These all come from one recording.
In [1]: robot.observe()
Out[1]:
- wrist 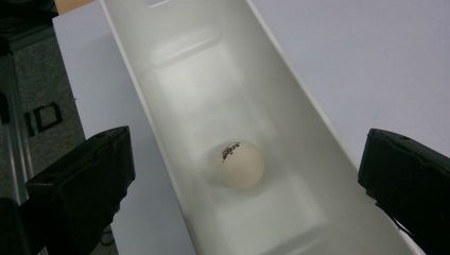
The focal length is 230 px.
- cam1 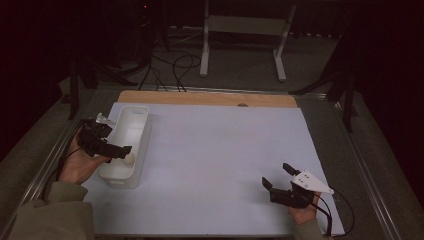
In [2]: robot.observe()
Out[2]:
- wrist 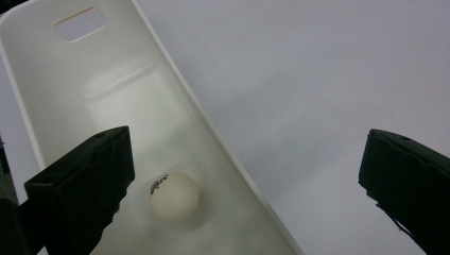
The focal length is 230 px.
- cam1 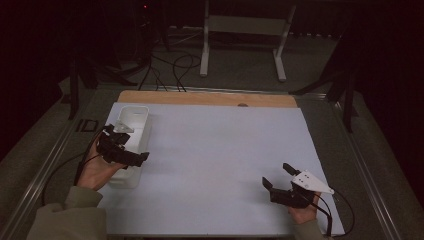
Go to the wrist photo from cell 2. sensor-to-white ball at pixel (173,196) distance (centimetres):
17.3
